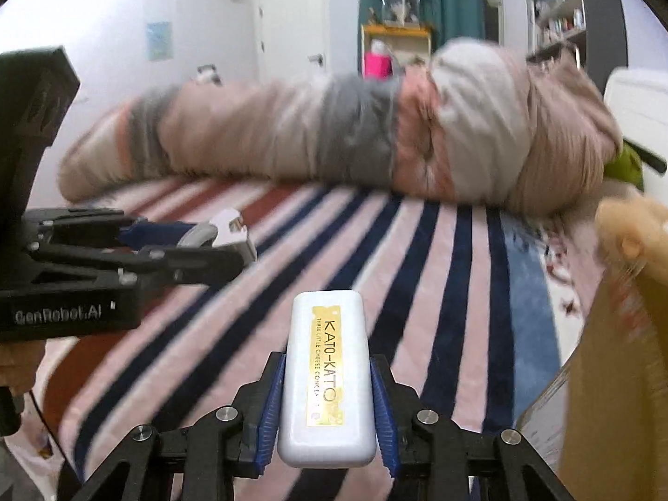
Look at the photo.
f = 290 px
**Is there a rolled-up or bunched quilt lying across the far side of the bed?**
Yes, there is.

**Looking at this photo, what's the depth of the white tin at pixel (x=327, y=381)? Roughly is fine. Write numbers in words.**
ten centimetres

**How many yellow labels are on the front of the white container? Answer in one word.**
One

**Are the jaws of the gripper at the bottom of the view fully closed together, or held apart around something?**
Held apart, around a white container.

